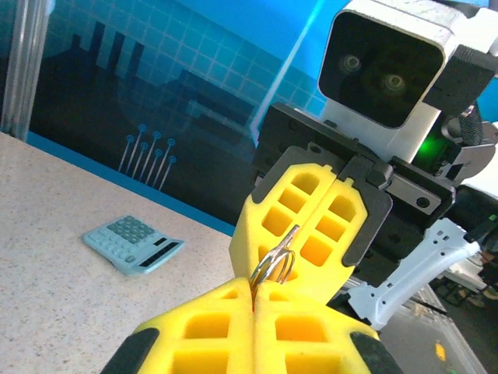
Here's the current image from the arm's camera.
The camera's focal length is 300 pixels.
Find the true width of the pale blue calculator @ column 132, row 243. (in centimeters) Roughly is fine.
The pale blue calculator @ column 132, row 243 is roughly 14 cm across.

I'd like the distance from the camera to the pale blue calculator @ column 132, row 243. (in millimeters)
The pale blue calculator @ column 132, row 243 appears at a camera distance of 544 mm.

